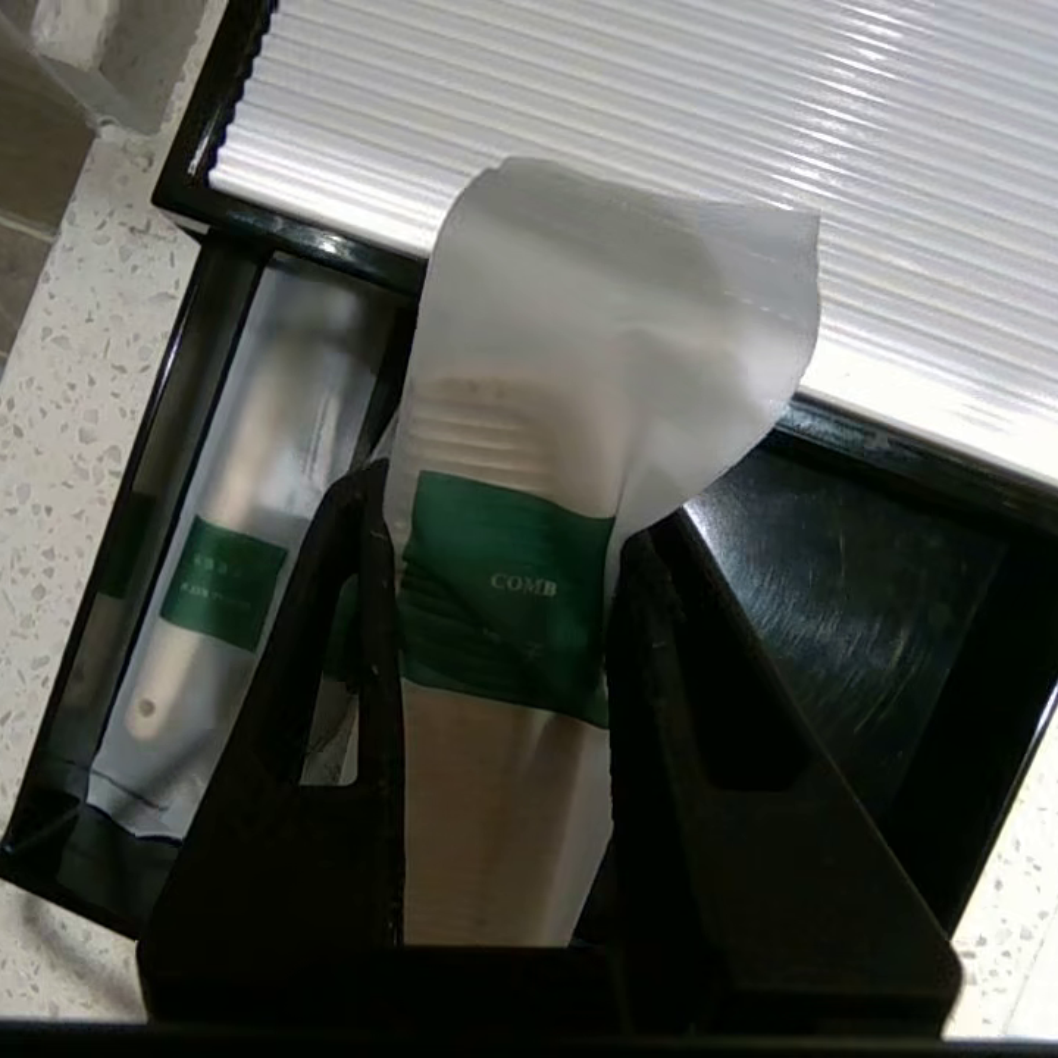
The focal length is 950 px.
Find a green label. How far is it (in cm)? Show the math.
Position in the image: (218, 600)
Opposite edges: (207, 634), (241, 534)
Span in the image = sqrt((241 - 207)**2 + (634 - 534)**2) = 106 px
Actual span ~ 2.7 cm
Distance = focal length * actual span / span in the image = 950 * 2.7 / 106 = 24.2 cm
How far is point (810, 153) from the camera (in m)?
0.184
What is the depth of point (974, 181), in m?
0.181
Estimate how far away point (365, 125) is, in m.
0.192
